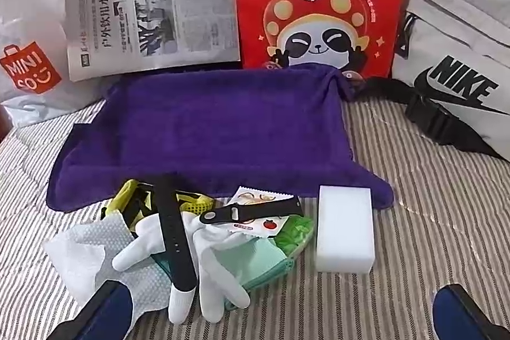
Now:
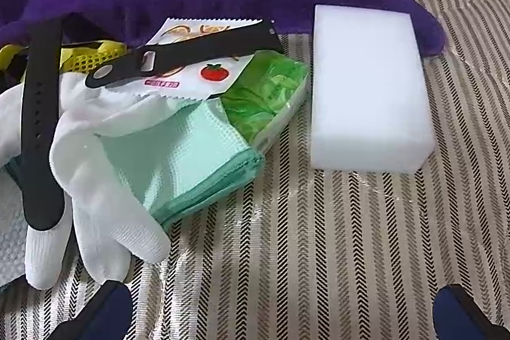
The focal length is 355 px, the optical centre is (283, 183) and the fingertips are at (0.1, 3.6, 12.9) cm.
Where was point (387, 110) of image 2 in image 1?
[352, 241]
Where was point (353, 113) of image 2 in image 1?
[336, 243]
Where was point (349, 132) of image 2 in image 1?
[333, 252]
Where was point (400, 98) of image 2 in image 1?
[361, 232]
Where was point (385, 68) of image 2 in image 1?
[353, 220]
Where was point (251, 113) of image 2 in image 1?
[287, 244]
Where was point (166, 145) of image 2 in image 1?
[244, 256]
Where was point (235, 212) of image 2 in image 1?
[278, 290]
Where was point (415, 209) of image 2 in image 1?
[368, 292]
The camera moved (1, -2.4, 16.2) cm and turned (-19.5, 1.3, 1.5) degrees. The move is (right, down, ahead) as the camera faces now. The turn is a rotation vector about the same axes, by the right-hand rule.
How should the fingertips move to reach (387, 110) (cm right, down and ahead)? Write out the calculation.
In image 1: (352, 241)
Lens distortion: small
Corrected for the turn = (352, 241) rotated by (19.5, -1.3, -1.5) degrees = (344, 117)
Parallax in x = 344 - 387 = -43 px
Pixels from centre = 344 - 283 = 61 px
Depth = (focal length · move right - pixels from centre · move ahead) / parallax = (355 · 1 - 61 · 16.2) / (-43) = (355 - 988.2) / (-43) = -633.2 / (-43) = 14.7 cm
Right of the camera ≈ 4.5 cm
Down from the camera ≈ -3.1 cm
From the fingertips = (right, down, depth) - fingertips = (4.5, -3.1, 14.7) - (0.1, 3.6, 12.9) = (4.4, -6.7, 1.8) cm
Between the fingers? no
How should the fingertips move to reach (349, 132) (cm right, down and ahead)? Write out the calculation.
In image 1: (333, 252)
Lens distortion: small
Corrected for the turn = (333, 252) rotated by (19.5, -1.3, -1.5) degrees = (325, 129)
Parallax in x = 325 - 349 = -24 px
Pixels from centre = 325 - 283 = 42 px
Depth = (focal length · move right - pixels from centre · move ahead) / parallax = (355 · 1 - 42 · 16.2) / (-24) = (355 - 680.4) / (-24) = -325.4 / (-24) = 13.6 cm
Right of the camera = (x - centre x) · depth / focal length = (349 - 283) · 13.6 / 355 = 2.5 cm
Down from the camera = (y - centre y) · depth / focal length = (132 - 183) · 13.6 / 355 = -2.0 cm
From the fingertips = (right, down, depth) - fingertips = (2.5, -2.0, 13.6) - (0.1, 3.6, 12.9) = (2.4, -5.6, 0.7) cm
Between the fingers? no
